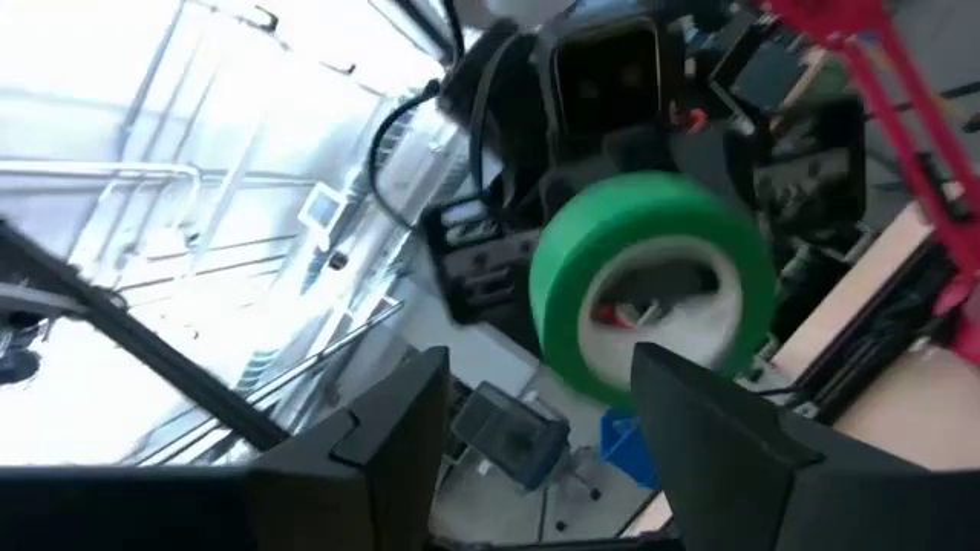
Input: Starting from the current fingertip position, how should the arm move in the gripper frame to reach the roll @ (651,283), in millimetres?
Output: right 32 mm, up 8 mm, forward 29 mm
